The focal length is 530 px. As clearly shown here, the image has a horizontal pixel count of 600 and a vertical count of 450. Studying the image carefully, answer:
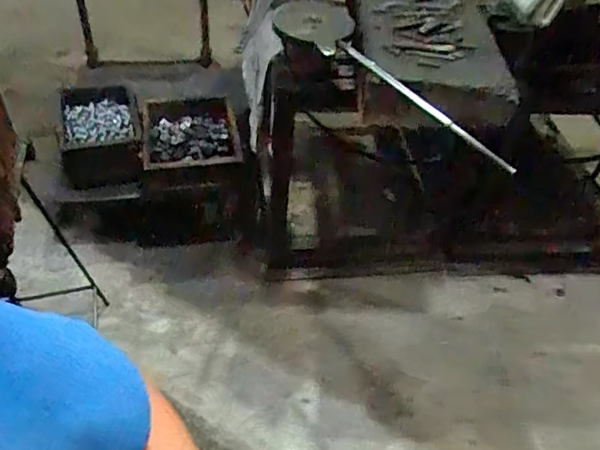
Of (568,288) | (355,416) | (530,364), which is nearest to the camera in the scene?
(355,416)

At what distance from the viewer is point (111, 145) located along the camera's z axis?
1731mm

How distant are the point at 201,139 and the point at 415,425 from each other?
3.683 feet

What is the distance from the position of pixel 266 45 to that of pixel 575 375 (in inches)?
53.64

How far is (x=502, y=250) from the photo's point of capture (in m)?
2.200

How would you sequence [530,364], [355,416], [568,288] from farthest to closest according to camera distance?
[568,288]
[530,364]
[355,416]

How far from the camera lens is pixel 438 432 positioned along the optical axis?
1.518 meters

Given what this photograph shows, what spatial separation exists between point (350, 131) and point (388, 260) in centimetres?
50.0

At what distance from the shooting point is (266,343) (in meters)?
1.684

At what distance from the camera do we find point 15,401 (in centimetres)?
26.7

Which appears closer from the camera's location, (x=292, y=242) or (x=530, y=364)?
(x=530, y=364)

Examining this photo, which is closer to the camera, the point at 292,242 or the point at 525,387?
the point at 525,387

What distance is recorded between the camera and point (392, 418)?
1540 mm

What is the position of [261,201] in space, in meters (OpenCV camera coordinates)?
(-0.138, -0.086, 1.927)

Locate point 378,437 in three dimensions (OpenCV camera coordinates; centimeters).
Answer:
(22.0, 59.3, 148.2)

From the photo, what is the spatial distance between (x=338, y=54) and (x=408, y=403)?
3.363ft

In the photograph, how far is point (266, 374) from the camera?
5.181ft

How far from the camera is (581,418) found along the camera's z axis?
156.5 centimetres

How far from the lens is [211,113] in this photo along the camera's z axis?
6.173ft

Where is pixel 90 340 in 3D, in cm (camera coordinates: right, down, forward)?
(-13.8, 7.6, 35.0)

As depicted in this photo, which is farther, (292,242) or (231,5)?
(292,242)

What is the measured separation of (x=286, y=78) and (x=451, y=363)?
1022 mm

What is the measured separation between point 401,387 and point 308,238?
65.7 centimetres
